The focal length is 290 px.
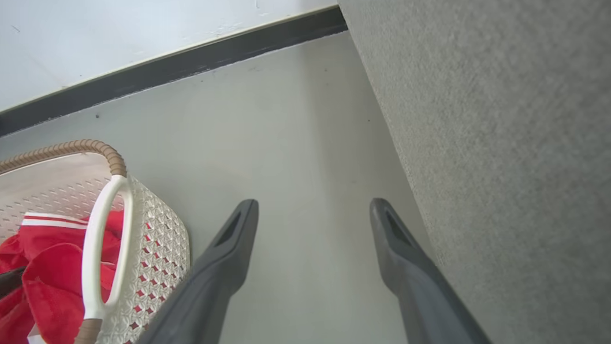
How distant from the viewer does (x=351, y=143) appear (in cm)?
37.8

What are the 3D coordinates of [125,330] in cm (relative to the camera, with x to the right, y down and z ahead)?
(-13.5, 11.8, 20.5)

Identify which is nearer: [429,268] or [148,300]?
[429,268]

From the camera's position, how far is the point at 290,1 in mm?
453

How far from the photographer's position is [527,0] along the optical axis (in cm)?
6.9

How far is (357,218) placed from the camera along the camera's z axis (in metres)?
0.325

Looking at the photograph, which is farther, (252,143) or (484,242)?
(252,143)

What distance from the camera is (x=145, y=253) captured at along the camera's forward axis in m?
0.248

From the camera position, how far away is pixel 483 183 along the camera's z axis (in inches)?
4.09

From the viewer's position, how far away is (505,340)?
4.11 inches

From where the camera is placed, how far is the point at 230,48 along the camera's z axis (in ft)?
1.640

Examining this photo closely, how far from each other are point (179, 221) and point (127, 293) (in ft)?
0.441

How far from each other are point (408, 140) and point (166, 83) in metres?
0.494

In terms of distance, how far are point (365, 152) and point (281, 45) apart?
259mm

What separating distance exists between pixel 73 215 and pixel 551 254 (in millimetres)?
450

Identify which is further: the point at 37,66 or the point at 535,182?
the point at 37,66

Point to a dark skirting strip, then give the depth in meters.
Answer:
[186, 65], 0.520 meters

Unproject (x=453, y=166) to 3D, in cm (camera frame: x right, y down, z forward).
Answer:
(6.9, -0.3, 12.7)

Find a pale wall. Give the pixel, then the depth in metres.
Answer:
(99,22), 0.453 metres
